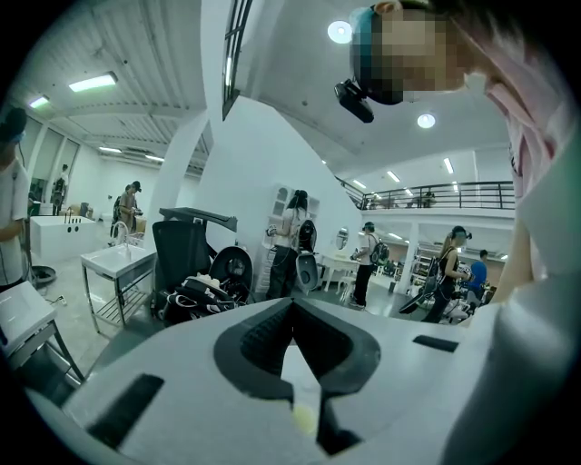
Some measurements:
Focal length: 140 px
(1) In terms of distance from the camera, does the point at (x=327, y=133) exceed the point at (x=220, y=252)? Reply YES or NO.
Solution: YES.
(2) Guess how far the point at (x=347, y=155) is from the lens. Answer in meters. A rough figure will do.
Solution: Approx. 5.9 m.
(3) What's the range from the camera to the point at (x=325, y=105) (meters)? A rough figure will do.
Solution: Approx. 3.9 m.
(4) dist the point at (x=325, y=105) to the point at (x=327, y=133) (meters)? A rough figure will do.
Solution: Approx. 1.4 m.
